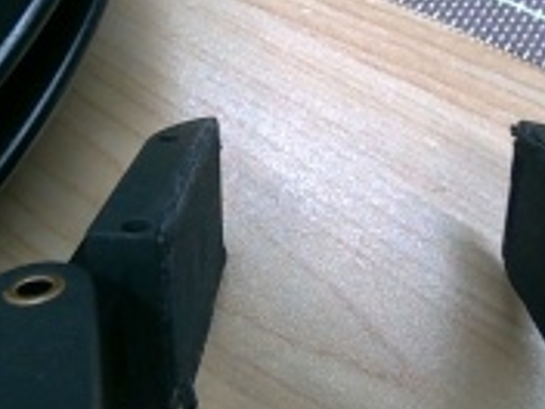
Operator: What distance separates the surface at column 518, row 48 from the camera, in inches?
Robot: 5.1
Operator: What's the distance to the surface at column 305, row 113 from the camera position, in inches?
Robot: 4.9
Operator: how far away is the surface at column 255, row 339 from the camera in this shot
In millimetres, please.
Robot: 106
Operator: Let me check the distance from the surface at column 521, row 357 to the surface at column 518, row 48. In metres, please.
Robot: 0.062
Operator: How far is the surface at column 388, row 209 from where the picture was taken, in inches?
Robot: 4.5
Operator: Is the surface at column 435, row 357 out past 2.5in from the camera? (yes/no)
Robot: yes
